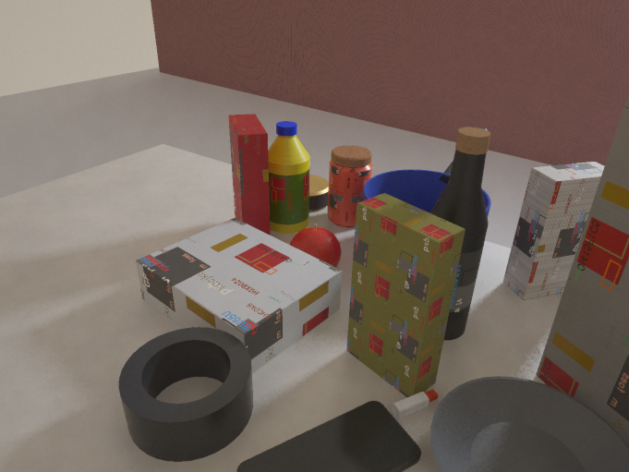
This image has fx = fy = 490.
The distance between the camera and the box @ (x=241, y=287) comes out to 52.8cm.
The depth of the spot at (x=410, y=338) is 44.2cm.
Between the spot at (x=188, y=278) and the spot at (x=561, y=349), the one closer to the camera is the spot at (x=561, y=349).
